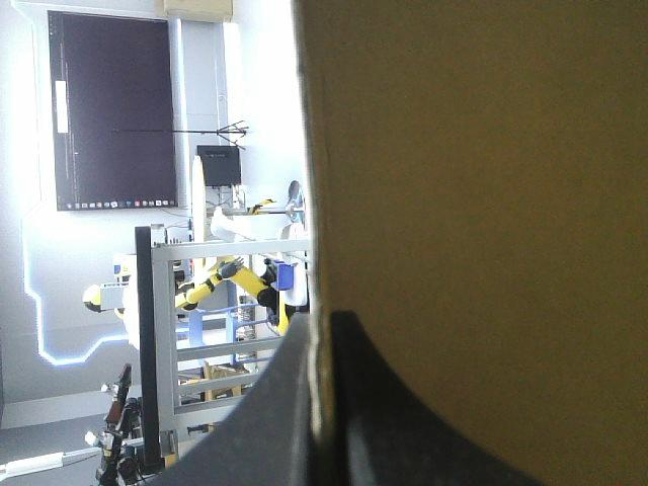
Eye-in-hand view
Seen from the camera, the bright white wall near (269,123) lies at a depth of 14.2 feet.
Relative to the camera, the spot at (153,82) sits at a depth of 17.4 feet.
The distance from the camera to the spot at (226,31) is 18.1 feet.
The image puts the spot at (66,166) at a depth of 16.5 feet.
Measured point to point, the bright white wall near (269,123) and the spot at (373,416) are 14.3 feet apart.
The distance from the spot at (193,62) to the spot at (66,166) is 5.5 feet.
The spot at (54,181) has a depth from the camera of 16.5 feet.
